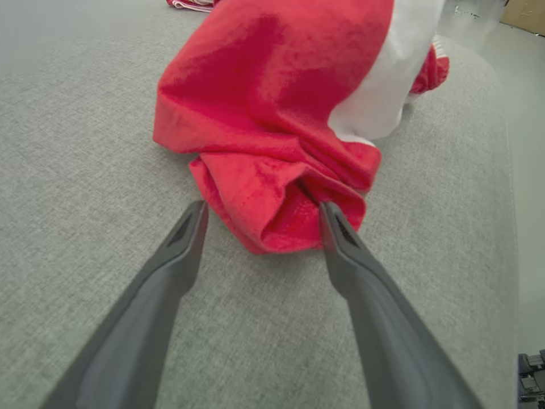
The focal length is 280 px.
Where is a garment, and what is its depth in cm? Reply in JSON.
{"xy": [286, 83], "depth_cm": 10.4}
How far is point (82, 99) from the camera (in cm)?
18.1
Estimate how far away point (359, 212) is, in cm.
11.9
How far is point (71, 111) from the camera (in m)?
0.171
